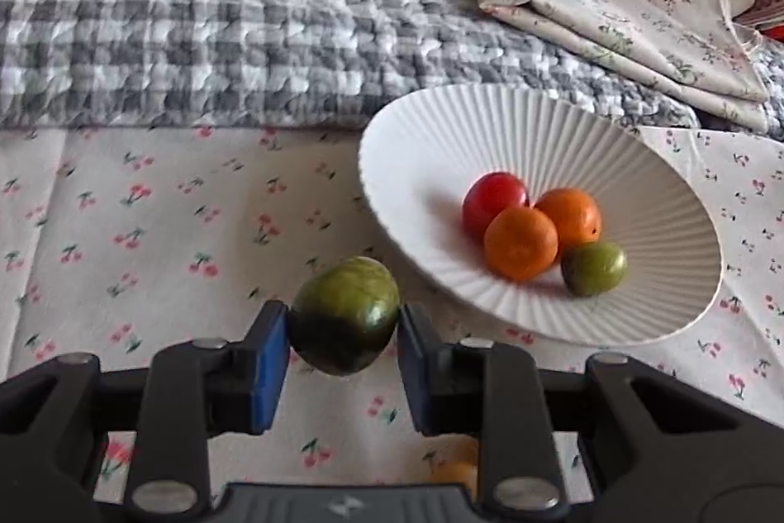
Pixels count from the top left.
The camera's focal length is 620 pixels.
Scanning the image column by column from right to left, which do you reach first, the dark green fruit @ (345, 311) or the red fruit @ (497, 192)?
The red fruit
When rendering a z-buffer whose values increase with distance from the camera, which has the smaller value, the dark green fruit @ (345, 311) or the red fruit @ (497, 192)?
The dark green fruit
With equal real widths, which would appear wider in the image: the red fruit @ (497, 192) or the dark green fruit @ (345, 311)?
The dark green fruit
Wedging a spacer between the red fruit @ (497, 192) and the dark green fruit @ (345, 311), should it be placed just right or left of the red fruit @ (497, 192) in the image?
Left
